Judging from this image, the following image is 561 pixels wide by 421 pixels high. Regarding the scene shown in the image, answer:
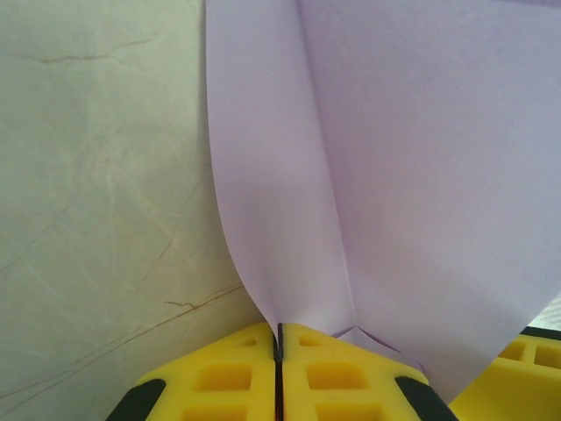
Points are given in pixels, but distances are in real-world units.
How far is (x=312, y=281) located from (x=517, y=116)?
5.8 centimetres

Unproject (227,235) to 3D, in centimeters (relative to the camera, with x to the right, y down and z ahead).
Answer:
(-1.1, 0.5, 7.9)

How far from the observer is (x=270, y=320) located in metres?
0.089

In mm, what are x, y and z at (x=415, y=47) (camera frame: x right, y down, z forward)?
(27, -32, 66)

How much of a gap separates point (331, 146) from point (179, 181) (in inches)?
1.49

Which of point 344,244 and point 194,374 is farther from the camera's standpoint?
point 344,244

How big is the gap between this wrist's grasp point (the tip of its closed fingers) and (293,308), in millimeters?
10

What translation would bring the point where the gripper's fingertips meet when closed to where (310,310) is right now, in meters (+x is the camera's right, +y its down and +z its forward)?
(0.009, -0.008, 0.002)

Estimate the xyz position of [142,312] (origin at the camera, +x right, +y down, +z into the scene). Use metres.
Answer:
(-0.028, 0.021, 0.071)

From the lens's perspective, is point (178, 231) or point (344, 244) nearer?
point (178, 231)

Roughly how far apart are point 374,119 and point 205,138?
38 mm

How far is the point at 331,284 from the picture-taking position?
0.319 feet

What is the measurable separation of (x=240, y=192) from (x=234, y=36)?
0.031m

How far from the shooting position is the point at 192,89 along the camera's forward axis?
0.065 metres

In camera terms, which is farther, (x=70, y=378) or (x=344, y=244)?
(x=344, y=244)

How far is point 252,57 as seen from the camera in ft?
0.225

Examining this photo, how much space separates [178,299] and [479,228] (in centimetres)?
6.7

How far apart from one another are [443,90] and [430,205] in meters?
0.025

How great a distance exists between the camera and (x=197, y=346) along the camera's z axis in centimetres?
8.3

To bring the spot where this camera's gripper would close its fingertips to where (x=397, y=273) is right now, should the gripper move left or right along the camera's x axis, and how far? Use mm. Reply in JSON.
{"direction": "right", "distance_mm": 31}

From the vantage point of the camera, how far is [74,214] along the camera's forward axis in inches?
2.30

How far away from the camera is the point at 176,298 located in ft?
0.247

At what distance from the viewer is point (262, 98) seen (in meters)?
0.072

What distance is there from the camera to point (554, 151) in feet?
0.199
